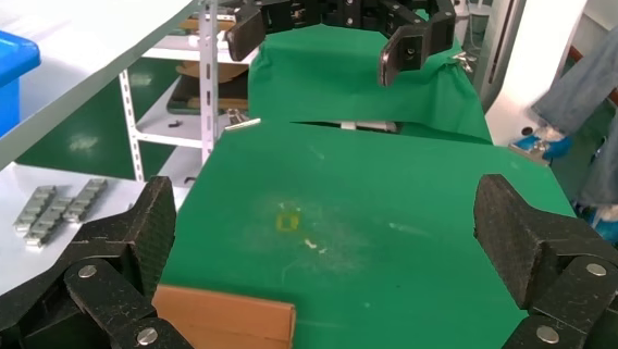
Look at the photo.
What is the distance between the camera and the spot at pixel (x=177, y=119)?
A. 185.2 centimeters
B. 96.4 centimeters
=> A. 185.2 centimeters
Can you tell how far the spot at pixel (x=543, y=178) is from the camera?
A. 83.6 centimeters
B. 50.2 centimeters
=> A. 83.6 centimeters
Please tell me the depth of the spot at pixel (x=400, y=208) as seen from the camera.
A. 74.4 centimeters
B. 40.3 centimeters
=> A. 74.4 centimeters
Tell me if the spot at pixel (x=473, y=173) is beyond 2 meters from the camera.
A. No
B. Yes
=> A. No
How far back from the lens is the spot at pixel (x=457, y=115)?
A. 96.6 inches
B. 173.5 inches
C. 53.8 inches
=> C. 53.8 inches
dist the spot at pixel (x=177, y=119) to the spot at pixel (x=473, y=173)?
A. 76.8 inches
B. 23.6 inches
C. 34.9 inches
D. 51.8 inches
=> D. 51.8 inches
